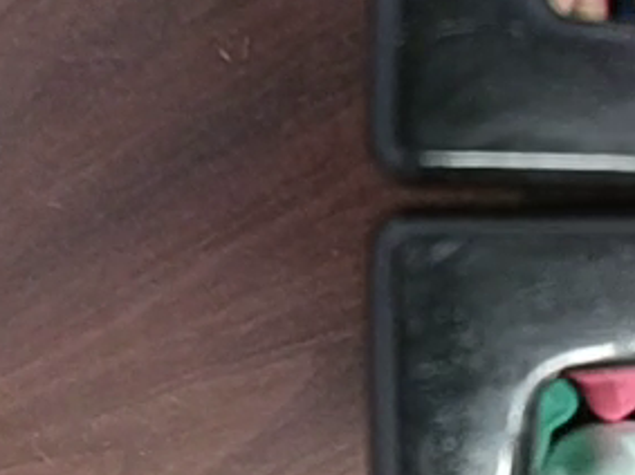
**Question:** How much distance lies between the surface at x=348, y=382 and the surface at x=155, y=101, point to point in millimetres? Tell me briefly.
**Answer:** About 91 millimetres apart.

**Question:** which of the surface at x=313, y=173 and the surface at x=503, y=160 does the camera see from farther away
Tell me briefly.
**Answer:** the surface at x=313, y=173

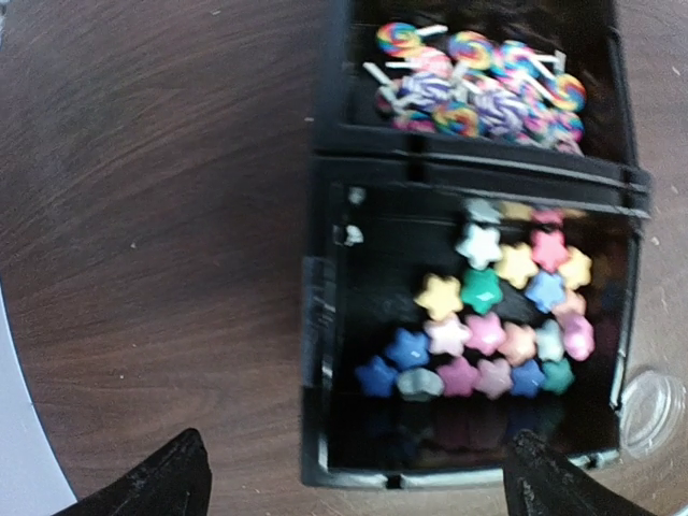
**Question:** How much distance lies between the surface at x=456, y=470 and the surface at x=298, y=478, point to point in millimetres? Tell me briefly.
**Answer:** About 121 millimetres apart.

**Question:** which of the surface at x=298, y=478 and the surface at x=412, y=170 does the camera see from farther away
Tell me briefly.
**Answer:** the surface at x=298, y=478

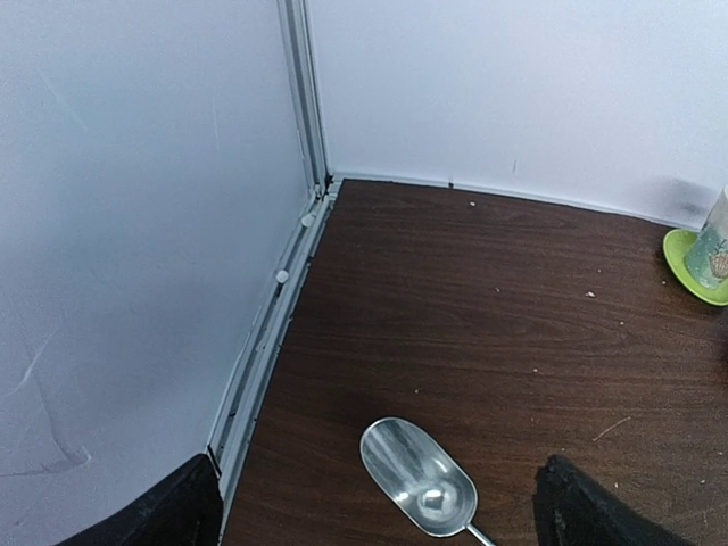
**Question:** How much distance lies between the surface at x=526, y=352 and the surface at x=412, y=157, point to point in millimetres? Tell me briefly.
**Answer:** About 344 millimetres apart.

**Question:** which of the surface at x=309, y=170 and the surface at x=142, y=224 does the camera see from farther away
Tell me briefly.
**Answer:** the surface at x=309, y=170

